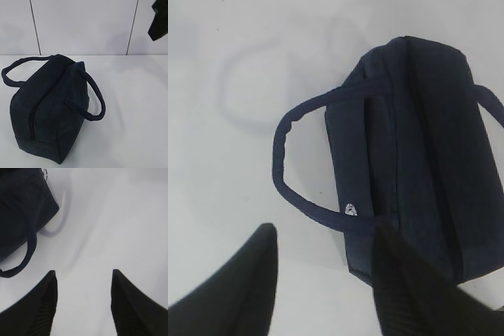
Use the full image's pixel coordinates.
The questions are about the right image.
### What's the depth of the spot at pixel x=483, y=315 in this frame?
around 0.070 m

### What's the depth of the lunch bag near x=424, y=140 in this frame?
around 0.284 m

### What's the depth of the spot at pixel x=378, y=296 in this frame?
around 0.111 m

### What's the depth of the spot at pixel x=234, y=261 in this frame?
around 0.090 m

### What's the depth of the spot at pixel x=289, y=47 in this frame?
around 0.483 m

